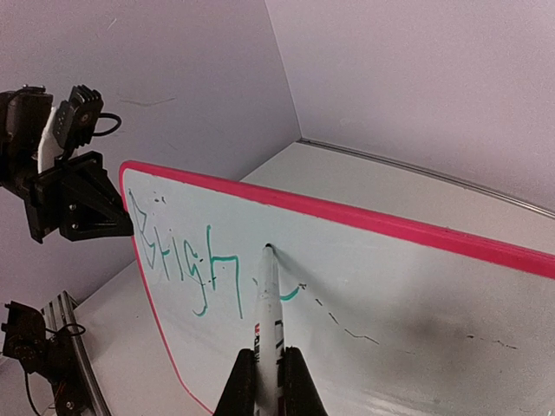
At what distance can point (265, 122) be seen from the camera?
751 mm

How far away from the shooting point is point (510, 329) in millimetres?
72

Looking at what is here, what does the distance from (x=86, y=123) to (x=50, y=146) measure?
45mm

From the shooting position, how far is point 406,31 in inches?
17.23

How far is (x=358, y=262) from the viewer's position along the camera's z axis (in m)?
0.106

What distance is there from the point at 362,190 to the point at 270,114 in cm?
32.4

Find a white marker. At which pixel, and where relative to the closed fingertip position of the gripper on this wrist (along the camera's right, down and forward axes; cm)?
(267,303), offset (-0.4, -1.7, 1.2)

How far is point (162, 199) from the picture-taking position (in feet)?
0.621

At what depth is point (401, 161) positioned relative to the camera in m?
0.633

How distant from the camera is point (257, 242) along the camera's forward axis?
0.458ft

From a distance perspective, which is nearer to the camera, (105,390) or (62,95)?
(105,390)

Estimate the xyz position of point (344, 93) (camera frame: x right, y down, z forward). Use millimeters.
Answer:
(166, -266, 640)

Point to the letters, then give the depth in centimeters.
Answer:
(186, 256), 19.1 centimeters

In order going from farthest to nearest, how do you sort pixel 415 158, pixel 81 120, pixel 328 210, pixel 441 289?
pixel 415 158 → pixel 81 120 → pixel 328 210 → pixel 441 289

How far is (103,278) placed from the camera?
57.5cm

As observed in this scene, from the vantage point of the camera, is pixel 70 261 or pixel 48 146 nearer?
pixel 48 146

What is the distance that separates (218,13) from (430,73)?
0.461 meters

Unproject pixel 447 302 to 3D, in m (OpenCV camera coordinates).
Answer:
(0.059, 0.032, 0.086)

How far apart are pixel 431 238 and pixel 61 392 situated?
555mm
